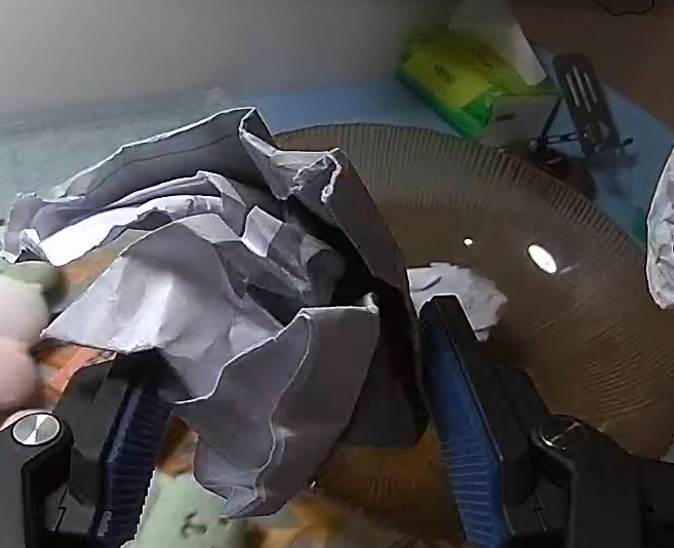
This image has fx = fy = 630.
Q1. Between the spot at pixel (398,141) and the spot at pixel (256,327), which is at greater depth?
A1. the spot at pixel (398,141)

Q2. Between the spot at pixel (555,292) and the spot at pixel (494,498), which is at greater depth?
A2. the spot at pixel (555,292)

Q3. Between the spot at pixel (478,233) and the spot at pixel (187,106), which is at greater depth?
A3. the spot at pixel (187,106)

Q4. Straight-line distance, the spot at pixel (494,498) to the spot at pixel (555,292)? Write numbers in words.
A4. thirty centimetres

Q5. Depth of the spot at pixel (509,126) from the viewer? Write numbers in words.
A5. fifty-four centimetres

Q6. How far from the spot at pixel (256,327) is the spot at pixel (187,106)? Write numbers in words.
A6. forty-two centimetres

